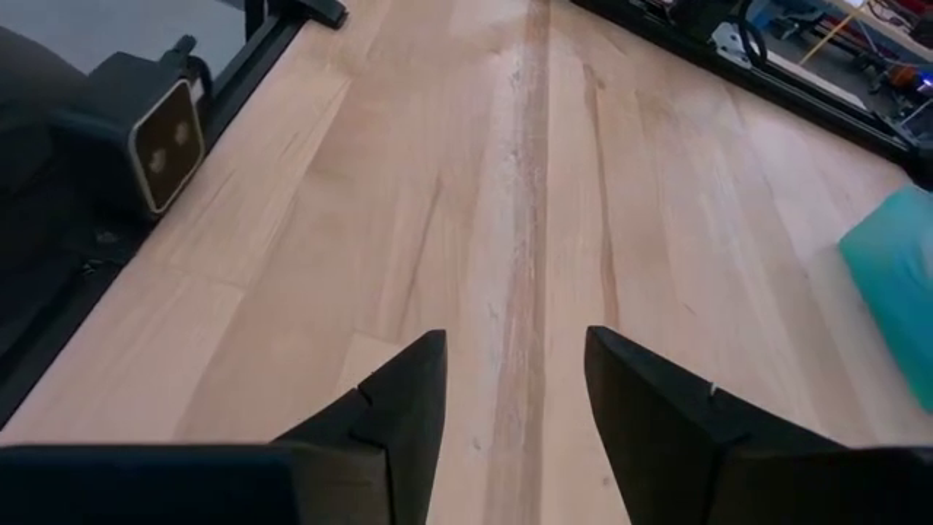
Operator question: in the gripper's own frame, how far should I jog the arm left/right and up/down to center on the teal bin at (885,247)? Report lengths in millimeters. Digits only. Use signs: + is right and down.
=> 333, 66
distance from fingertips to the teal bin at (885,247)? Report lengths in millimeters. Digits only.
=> 435
